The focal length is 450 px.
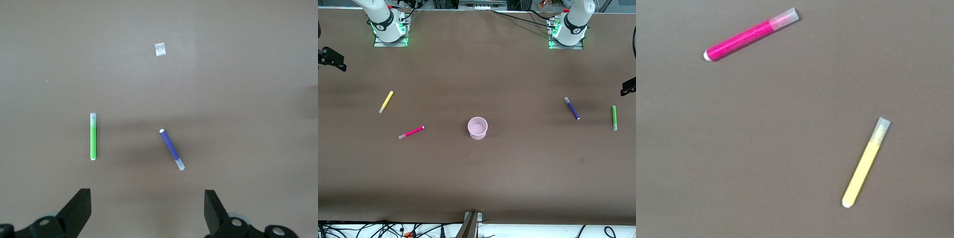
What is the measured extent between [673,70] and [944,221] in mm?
421

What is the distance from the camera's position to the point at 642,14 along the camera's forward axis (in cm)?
60.4

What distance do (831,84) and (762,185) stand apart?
17.1 cm

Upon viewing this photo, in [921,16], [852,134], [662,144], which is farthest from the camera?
[662,144]

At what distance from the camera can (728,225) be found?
2.099 ft

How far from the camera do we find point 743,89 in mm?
601

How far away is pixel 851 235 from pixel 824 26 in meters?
0.287

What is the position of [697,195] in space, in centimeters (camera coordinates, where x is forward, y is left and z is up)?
(63.9, 13.8, -11.0)

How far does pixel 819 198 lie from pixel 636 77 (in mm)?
298

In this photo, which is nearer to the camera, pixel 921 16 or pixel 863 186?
pixel 921 16

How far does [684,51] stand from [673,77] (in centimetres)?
3.9

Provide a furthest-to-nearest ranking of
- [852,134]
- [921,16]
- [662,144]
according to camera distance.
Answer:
[662,144] → [852,134] → [921,16]

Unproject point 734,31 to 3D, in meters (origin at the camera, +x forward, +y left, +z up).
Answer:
(0.590, 0.078, 0.113)

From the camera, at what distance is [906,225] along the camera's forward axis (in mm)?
601

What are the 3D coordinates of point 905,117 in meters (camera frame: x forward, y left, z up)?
(0.576, -0.145, 0.001)

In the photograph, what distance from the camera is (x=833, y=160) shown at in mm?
601

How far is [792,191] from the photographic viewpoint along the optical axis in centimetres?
61.7

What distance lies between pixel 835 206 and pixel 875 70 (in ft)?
0.636

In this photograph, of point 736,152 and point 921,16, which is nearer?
point 921,16

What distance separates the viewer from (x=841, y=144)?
23.44 inches

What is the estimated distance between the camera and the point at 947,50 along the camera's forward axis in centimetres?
55.3

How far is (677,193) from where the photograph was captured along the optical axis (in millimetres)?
643
